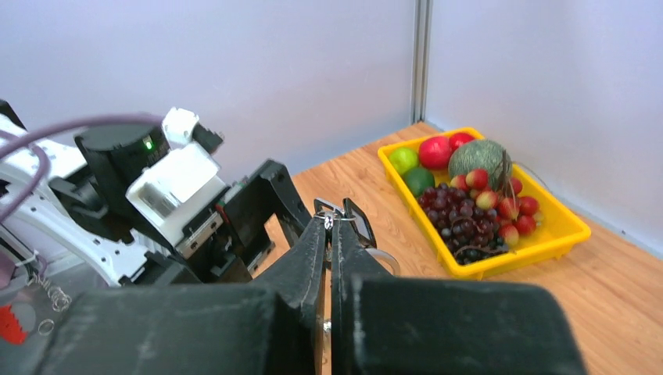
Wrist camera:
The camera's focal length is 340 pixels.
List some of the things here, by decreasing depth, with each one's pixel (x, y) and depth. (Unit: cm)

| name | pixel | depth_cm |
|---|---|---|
| red apple | [457, 140] | 75.9 |
| red apple | [435, 152] | 72.7 |
| green melon | [486, 154] | 63.6 |
| red apple | [459, 182] | 63.2 |
| red apple | [478, 179] | 60.3 |
| red apple | [528, 205] | 59.8 |
| red apple | [525, 225] | 59.6 |
| yellow plastic tray | [560, 229] | 59.1 |
| red apple | [507, 208] | 58.9 |
| red apple | [510, 234] | 58.9 |
| red apple | [487, 200] | 58.7 |
| dark purple grape bunch | [469, 231] | 55.3 |

